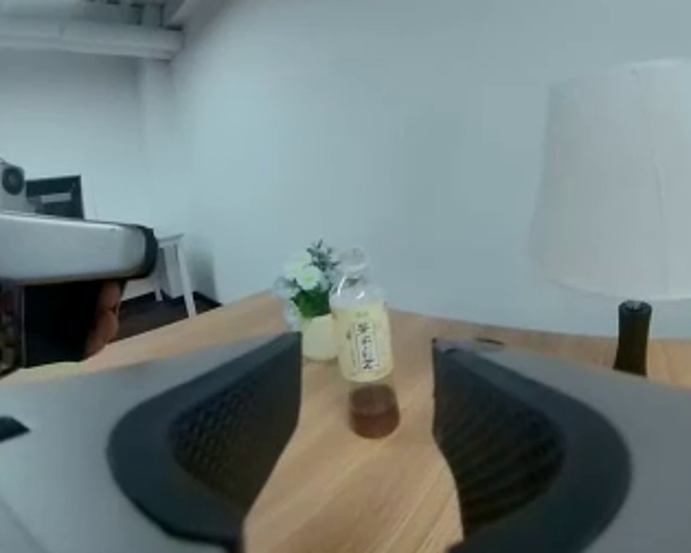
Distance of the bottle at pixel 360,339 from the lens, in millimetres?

340 mm.

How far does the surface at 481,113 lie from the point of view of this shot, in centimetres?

92.1 cm.

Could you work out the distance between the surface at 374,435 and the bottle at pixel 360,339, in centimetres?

12.7 cm.

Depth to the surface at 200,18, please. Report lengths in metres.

1.852 m.

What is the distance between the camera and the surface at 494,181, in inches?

38.9 in.

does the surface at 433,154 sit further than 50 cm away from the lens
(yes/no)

Yes.

